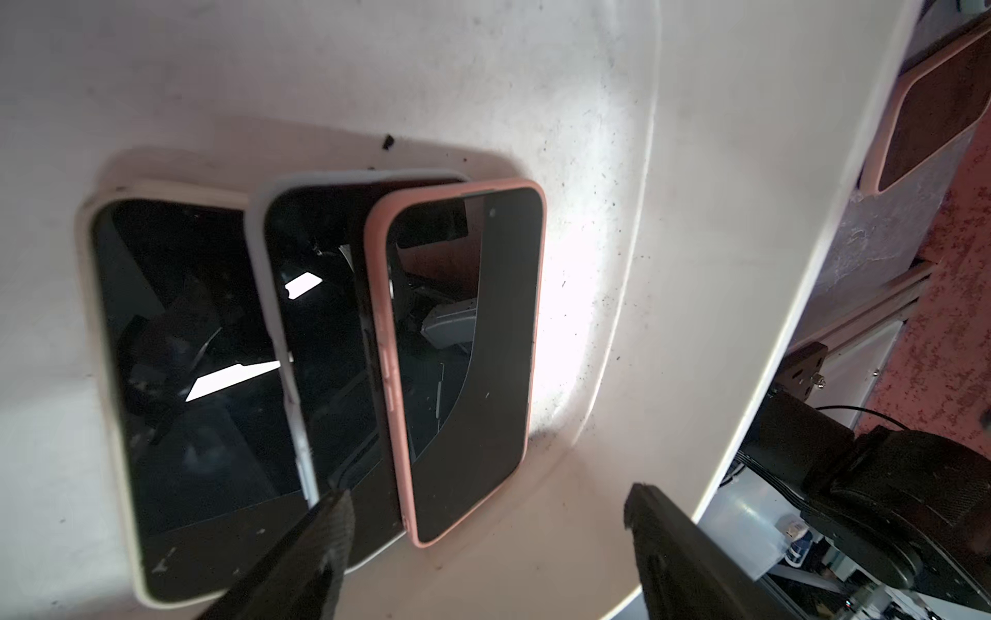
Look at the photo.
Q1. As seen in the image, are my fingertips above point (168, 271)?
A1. No.

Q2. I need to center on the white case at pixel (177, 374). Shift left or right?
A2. Left.

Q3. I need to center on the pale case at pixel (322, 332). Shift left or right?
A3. Left.

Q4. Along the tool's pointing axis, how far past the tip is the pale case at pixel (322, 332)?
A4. 1.0 inches.

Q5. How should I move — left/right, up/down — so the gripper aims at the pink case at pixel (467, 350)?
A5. 0.4 inches left; 0.5 inches up.

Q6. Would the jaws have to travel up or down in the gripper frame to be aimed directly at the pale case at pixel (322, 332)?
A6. Up.

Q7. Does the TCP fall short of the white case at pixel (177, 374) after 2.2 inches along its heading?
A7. No.

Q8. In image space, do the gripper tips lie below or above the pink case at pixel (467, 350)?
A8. Below.

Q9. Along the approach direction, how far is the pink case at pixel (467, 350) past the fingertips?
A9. 2.0 inches.

